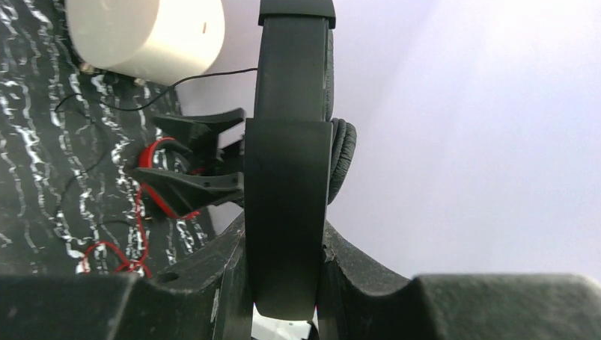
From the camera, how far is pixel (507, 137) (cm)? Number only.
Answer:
64.6
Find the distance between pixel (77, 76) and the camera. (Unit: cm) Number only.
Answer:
59.7
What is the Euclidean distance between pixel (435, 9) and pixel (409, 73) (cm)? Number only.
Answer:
13.0
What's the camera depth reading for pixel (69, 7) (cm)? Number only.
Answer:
58.1
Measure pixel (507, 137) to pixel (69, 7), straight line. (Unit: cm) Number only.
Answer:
87.1
